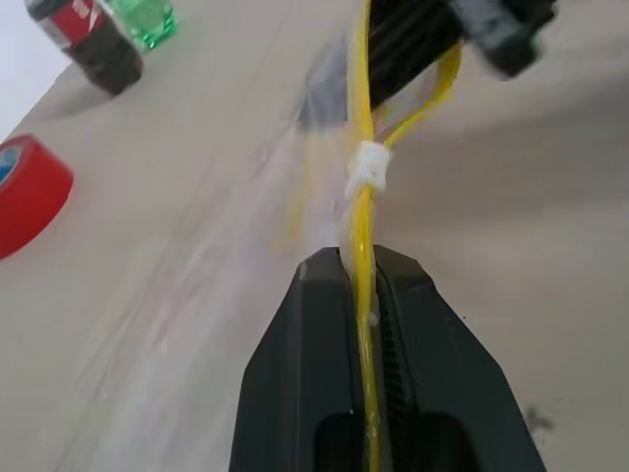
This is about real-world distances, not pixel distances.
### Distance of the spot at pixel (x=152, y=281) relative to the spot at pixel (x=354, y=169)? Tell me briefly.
Approximately 22.2 cm.

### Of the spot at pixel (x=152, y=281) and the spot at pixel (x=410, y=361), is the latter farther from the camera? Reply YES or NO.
NO

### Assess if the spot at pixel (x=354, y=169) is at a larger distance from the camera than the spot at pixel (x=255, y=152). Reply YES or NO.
NO

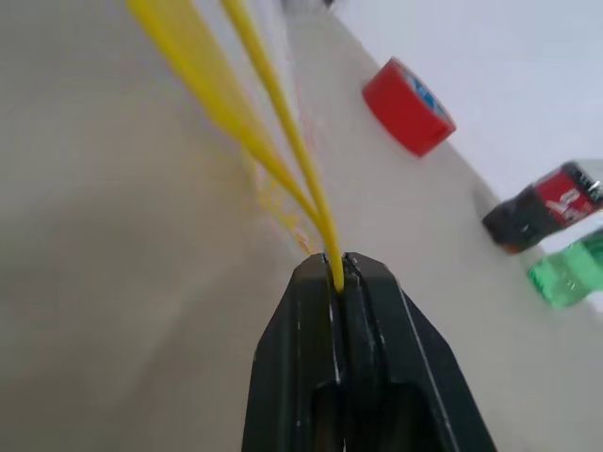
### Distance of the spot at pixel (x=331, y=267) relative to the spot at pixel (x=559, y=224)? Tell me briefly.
Approximately 39.3 cm.

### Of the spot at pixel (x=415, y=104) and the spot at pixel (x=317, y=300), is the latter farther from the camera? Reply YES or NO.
NO

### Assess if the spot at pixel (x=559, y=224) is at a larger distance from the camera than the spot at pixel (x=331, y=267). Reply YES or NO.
YES

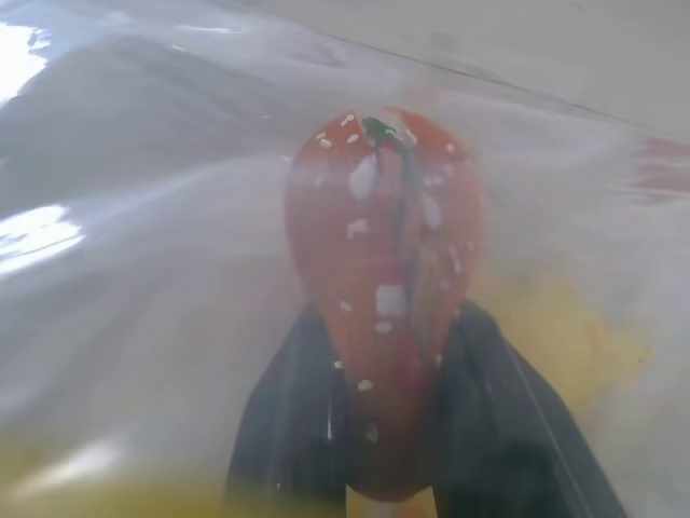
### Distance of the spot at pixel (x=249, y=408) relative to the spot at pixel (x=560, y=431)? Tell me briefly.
Approximately 4.5 cm.

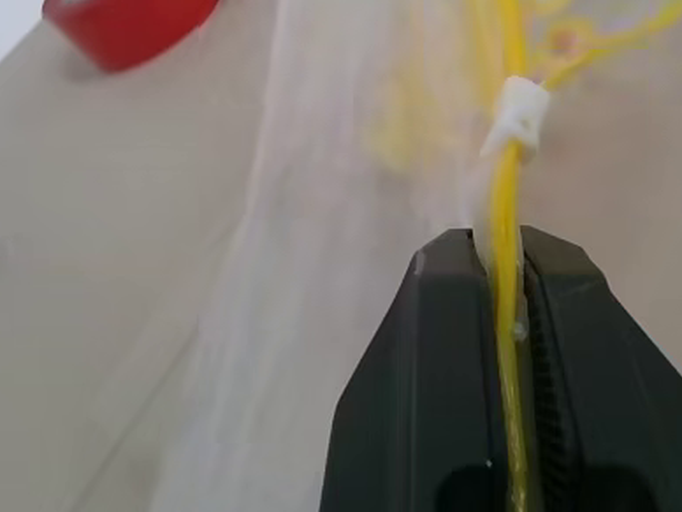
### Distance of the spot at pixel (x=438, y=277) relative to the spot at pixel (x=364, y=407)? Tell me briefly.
Approximately 1.7 cm.

